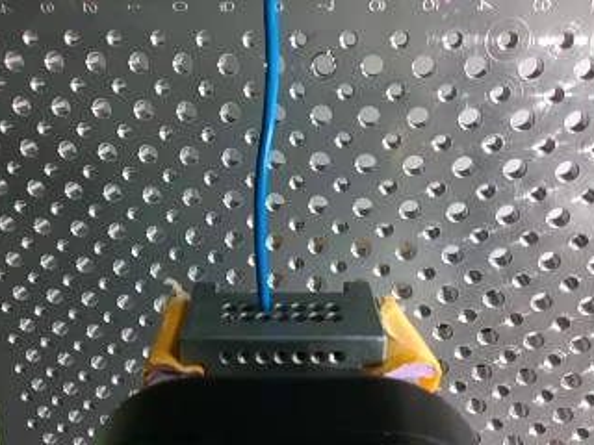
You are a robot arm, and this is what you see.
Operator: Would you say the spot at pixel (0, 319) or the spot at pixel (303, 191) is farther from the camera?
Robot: I think the spot at pixel (0, 319).
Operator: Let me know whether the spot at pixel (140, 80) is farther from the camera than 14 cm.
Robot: Yes
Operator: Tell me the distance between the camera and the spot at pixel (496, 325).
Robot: About 26.2 cm from the camera.
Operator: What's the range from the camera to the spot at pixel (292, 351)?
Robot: Depth: 10.7 cm.
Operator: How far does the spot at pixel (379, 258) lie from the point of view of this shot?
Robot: It's 25.8 cm away.
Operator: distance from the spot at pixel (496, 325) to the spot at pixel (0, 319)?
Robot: approx 26.0 cm
